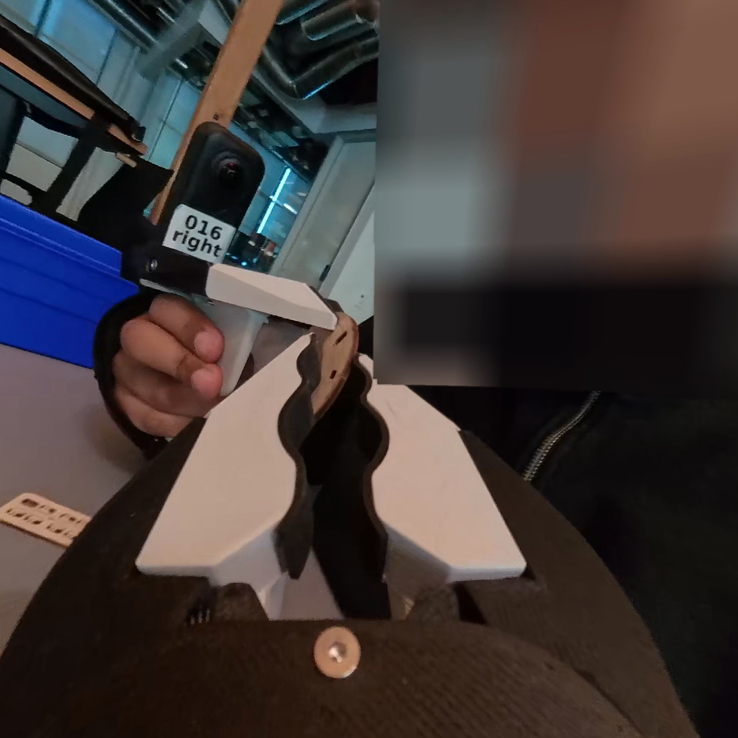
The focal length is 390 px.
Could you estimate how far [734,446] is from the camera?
20.5cm

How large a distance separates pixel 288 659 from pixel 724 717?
0.703 feet

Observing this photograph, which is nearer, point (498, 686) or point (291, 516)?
point (498, 686)

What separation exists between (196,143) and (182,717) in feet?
0.87

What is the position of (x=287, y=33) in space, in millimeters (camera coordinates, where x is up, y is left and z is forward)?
(2680, 687, 3242)

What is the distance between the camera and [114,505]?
0.07m

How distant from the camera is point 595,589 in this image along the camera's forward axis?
0.06 metres

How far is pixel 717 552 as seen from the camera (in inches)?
7.28

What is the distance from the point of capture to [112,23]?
486.2 cm

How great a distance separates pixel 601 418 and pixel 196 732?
0.26 m

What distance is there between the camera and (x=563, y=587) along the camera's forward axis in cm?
6.2

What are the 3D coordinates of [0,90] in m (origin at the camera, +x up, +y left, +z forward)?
(0.833, 1.121, 1.140)

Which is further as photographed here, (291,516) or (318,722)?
(291,516)

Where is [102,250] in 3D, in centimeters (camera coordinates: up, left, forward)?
(15.7, 36.1, 50.5)

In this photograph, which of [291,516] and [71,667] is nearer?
[71,667]

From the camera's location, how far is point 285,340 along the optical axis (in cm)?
19.7

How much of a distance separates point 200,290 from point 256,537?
0.13 metres

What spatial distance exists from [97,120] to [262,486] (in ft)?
5.39

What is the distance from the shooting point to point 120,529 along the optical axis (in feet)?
0.21

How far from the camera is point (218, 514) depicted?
6.9 cm

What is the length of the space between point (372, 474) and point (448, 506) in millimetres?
18
